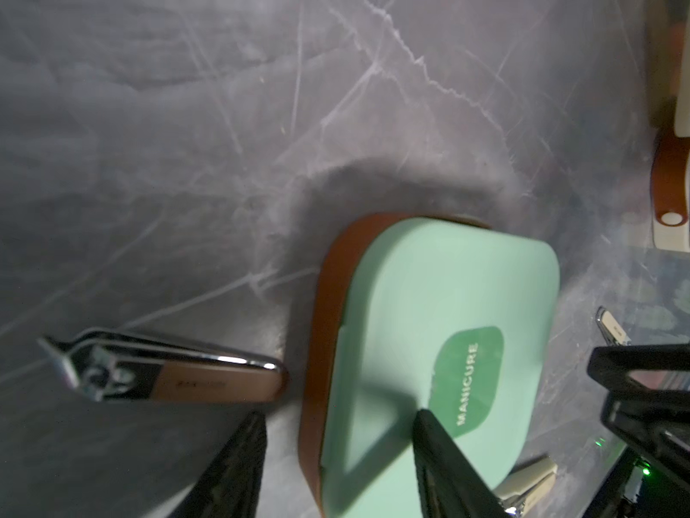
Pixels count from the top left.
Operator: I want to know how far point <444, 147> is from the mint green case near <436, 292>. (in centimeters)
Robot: Approximately 6.2cm.
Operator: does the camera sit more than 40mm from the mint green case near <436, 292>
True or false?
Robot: true
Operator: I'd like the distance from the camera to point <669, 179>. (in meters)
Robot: Approximately 0.233m.
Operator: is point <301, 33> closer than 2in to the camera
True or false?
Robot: false
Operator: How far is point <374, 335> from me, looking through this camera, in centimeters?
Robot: About 7.9cm from the camera.
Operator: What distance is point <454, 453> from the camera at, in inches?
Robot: Looks like 2.9in.
